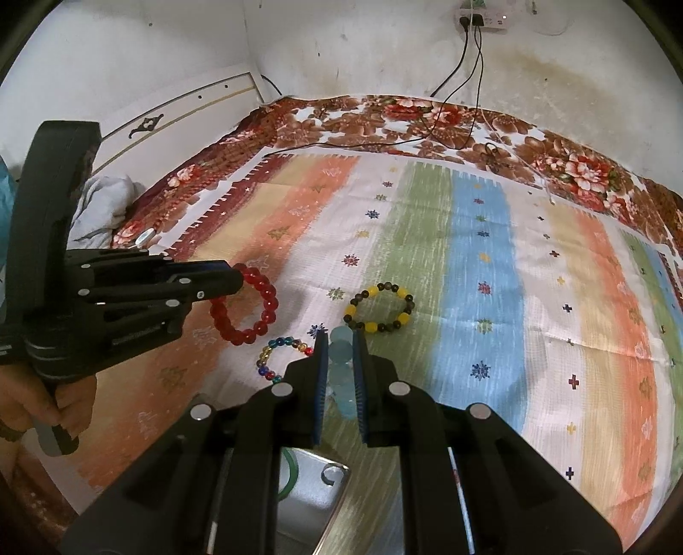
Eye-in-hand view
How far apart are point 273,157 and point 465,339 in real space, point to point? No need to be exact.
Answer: approximately 0.64 m
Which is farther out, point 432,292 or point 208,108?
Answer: point 208,108
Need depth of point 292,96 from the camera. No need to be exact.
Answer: approximately 0.96 m
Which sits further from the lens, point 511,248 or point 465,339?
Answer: point 511,248
